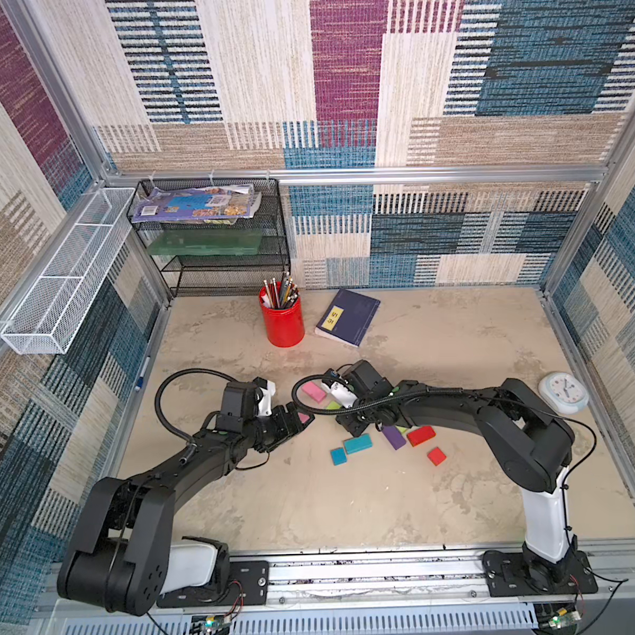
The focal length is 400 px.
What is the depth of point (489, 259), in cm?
120.1
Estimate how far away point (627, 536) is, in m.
0.826
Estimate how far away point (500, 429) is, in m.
0.520
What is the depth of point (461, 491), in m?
0.859
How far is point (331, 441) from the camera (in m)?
0.934
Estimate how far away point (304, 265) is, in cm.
119.9
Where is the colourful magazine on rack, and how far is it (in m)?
(210, 203), 0.849 m
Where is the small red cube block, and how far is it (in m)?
(435, 455), 0.901 m
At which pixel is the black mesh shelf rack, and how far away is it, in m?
(199, 241), 1.012 m
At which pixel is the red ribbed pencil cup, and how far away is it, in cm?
(284, 326), 108.1 cm
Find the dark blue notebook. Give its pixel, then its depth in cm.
(347, 316), 116.1 cm
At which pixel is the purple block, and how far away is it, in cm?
(395, 436), 92.8 cm
